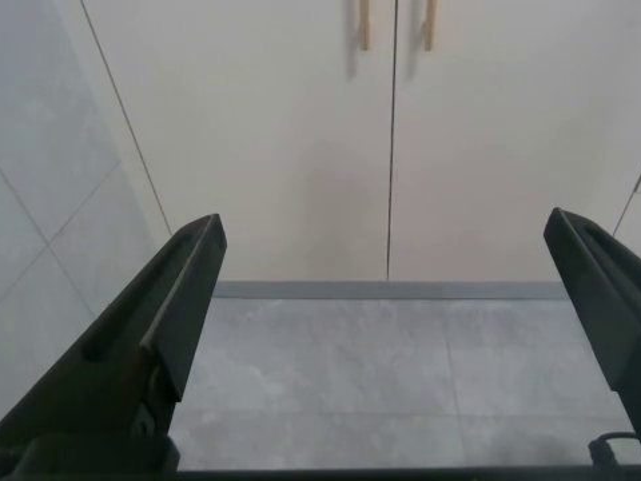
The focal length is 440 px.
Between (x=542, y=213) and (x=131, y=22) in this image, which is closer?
(x=131, y=22)

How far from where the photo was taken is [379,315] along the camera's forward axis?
0.936 m

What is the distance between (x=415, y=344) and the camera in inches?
34.31

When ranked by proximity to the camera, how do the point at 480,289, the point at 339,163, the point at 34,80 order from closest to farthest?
the point at 34,80 → the point at 339,163 → the point at 480,289

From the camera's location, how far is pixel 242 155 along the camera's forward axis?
26.99 inches

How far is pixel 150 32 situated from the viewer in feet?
1.881

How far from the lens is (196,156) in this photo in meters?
0.692

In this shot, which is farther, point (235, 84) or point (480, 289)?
point (480, 289)

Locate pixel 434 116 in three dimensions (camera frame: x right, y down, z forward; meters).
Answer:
(0.168, -0.182, 0.621)

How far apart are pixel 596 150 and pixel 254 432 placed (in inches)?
28.64

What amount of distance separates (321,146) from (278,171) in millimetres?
84

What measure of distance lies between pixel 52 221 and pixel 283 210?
1.095 ft

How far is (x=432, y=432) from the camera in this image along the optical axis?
2.393 ft

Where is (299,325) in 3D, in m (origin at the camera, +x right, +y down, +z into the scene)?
(-0.043, 0.180, 0.928)

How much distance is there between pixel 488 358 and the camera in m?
0.829

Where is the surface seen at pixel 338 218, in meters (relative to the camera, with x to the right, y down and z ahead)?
(0.033, -0.040, 0.759)

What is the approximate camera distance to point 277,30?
0.558 metres

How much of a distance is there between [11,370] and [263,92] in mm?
453

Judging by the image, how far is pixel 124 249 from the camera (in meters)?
0.719

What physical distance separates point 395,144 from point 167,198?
39.1cm

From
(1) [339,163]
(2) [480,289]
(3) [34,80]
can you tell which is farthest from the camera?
(2) [480,289]

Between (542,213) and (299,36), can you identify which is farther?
(542,213)

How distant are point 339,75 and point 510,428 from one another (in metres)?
0.647
